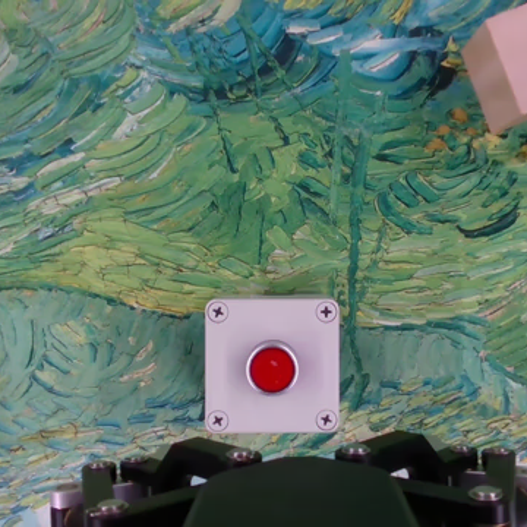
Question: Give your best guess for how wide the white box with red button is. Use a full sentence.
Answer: For the white box with red button, the width is 7.4 centimetres.

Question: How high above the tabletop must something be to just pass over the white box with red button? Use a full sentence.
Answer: The top of the white box with red button is 9.1 centimetres above the tabletop.

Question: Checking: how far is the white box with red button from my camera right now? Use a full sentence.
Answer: The white box with red button appears at a camera distance of 35.3 centimetres.

